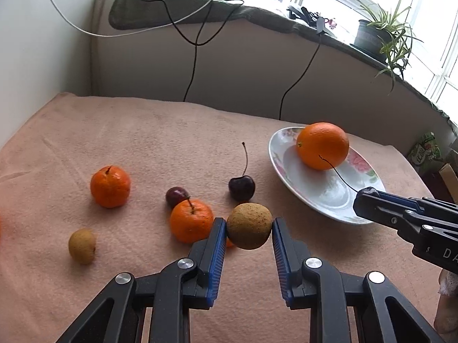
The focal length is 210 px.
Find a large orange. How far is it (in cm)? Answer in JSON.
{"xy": [324, 139], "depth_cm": 24.9}
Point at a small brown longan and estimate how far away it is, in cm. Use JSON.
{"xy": [82, 242], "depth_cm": 11.1}
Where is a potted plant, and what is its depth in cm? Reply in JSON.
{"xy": [385, 38], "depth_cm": 39.9}
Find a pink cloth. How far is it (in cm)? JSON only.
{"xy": [249, 340], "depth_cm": 11.4}
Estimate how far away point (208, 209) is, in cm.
16.8
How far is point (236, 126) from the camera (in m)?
0.320
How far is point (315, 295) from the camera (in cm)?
6.4
